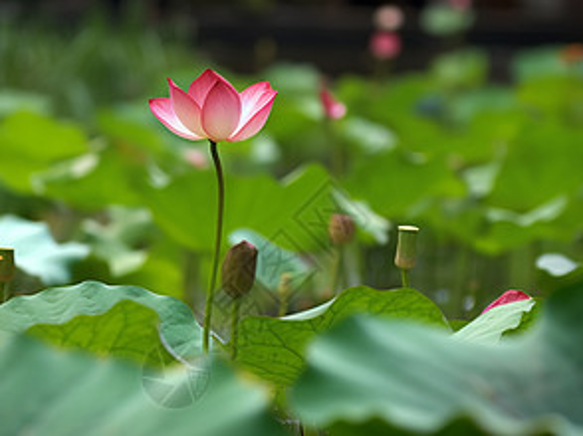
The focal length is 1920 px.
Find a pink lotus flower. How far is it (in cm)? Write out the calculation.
Pixel: (215, 109)
Endpoints: (151, 109), (270, 108)
Span in pixels = √((270 - 151)² + (109 - 108)²) = 119 px
Physical span ≈ 15.9 cm
Distance from the camera = focal length × physical span / span in pixels = 1920 × 15.9 / 119 = 256.5 cm
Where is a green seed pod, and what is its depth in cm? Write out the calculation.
Pixel: (238, 270)
Endpoints: (233, 298), (244, 240)
Span in pixels = √((244 - 233)² + (298 - 240)²) = 59 px
Physical span ≈ 8.1 cm
Distance from the camera = focal length × physical span / span in pixels = 1920 × 8.1 / 59 = 263.6 cm
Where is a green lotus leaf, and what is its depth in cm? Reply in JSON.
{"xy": [100, 322], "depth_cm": 243.5}
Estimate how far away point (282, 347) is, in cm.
254.1
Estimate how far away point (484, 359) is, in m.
2.10
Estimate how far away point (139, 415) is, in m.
1.99
